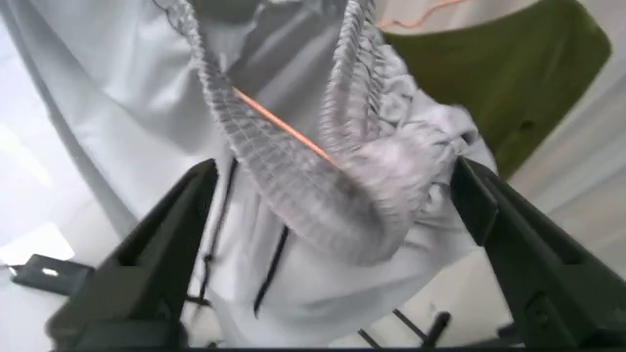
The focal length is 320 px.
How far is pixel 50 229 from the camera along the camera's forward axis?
1.065 meters

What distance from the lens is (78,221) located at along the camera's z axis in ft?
3.614

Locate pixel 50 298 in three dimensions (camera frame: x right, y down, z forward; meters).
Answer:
(-0.797, 0.379, 0.954)

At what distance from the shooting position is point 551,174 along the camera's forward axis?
107.9 cm

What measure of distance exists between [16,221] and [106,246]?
311 mm

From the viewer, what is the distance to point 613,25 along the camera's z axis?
30.78 inches

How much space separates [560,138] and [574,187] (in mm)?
194

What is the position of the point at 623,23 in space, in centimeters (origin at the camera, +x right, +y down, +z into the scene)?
(77.6, -37.5, 77.1)

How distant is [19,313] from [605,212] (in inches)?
73.80

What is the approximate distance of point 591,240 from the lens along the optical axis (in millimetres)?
1128

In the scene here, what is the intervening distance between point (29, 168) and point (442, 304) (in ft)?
5.368

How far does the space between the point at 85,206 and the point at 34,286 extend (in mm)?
294

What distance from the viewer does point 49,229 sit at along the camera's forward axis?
106.5 cm

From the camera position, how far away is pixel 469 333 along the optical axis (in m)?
1.136

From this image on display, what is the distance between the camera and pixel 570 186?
1.060 meters

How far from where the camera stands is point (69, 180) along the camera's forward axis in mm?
1181

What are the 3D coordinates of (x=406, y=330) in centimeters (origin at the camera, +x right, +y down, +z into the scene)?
(33.9, 54.5, 110.3)

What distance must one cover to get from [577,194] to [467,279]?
49.4 cm
